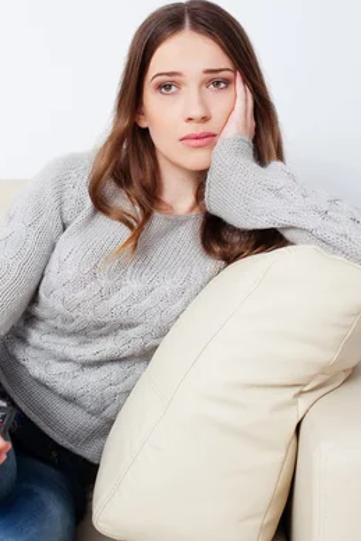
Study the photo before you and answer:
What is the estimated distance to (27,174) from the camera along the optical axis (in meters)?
1.99

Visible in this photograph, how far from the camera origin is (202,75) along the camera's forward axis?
136cm

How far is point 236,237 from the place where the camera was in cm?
143

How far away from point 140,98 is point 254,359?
594 mm

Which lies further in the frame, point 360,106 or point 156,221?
point 360,106

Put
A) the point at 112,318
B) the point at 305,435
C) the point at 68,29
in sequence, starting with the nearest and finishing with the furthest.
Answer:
the point at 305,435, the point at 112,318, the point at 68,29

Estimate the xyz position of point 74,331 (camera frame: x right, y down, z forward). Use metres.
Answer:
(-0.18, 0.10, 1.37)

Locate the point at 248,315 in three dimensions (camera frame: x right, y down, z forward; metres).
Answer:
(0.09, 0.06, 1.09)

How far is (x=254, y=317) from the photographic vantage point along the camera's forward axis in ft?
3.56

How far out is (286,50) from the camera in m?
1.90

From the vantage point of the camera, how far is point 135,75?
1.40 metres

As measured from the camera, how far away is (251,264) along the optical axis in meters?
1.17

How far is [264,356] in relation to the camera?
41.9 inches

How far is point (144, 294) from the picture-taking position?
137cm

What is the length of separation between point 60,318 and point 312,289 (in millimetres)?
486

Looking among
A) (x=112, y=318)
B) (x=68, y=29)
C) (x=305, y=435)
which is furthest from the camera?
(x=68, y=29)

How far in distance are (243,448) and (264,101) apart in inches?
26.6

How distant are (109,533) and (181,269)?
465mm

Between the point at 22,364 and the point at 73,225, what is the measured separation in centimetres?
26

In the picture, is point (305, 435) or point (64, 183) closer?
point (305, 435)

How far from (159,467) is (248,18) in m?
1.20

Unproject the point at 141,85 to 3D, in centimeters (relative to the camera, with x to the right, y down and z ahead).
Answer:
(-7, -34, 141)

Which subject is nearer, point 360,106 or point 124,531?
point 124,531
